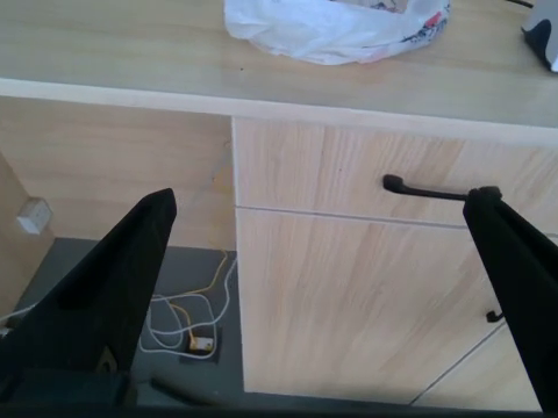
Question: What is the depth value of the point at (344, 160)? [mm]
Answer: approx. 409mm

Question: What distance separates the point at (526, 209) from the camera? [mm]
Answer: approx. 443mm

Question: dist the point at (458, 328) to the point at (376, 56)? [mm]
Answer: approx. 517mm

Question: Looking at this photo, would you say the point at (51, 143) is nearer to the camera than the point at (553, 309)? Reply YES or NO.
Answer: NO

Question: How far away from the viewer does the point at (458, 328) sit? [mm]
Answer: approx. 677mm

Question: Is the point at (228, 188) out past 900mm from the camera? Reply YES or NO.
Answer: YES

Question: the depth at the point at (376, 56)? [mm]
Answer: approx. 402mm

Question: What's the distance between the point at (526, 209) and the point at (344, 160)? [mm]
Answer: approx. 232mm

